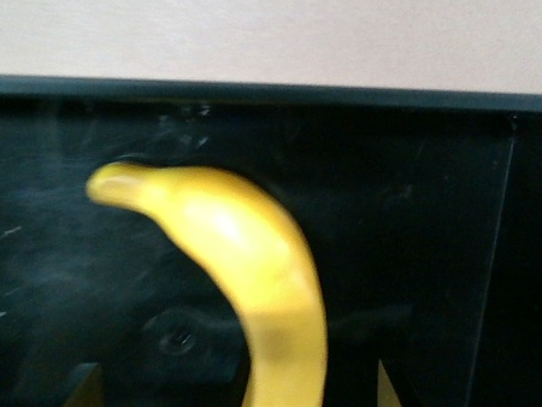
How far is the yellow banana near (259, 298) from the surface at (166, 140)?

I get 8 cm.

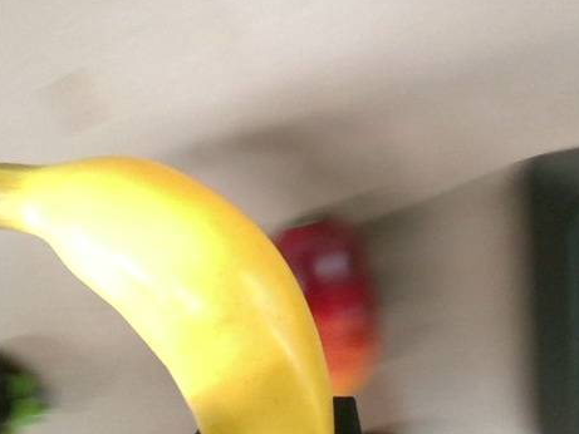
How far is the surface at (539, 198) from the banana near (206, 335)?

I get 22 cm.

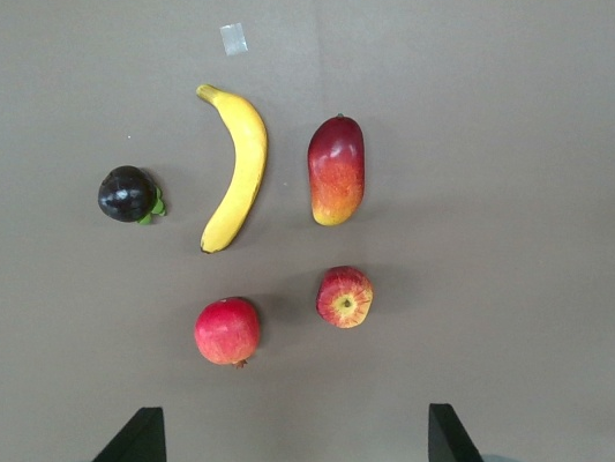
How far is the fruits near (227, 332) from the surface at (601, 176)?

I get 49 cm.

